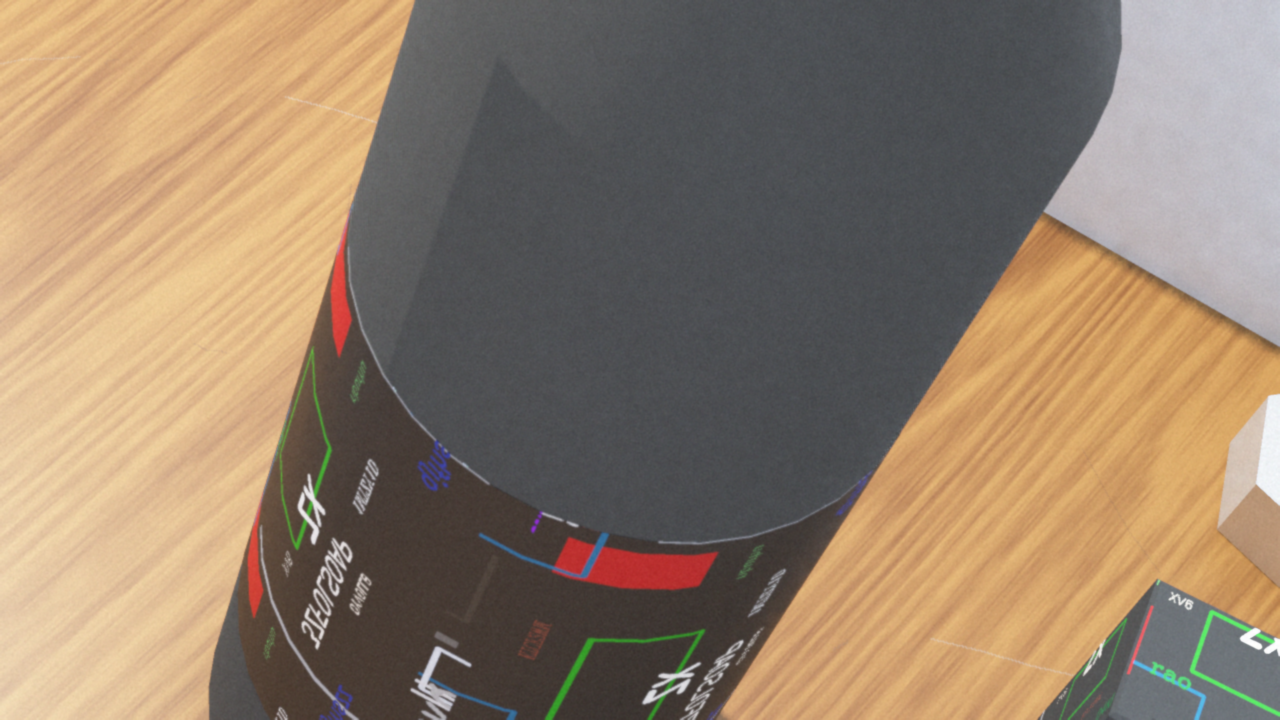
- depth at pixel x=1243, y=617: 64 cm.
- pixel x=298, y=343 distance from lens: 62 cm.
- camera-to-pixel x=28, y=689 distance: 57 cm.
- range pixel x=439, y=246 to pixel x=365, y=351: 4 cm.
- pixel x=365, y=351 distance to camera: 44 cm.
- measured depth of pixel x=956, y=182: 37 cm.
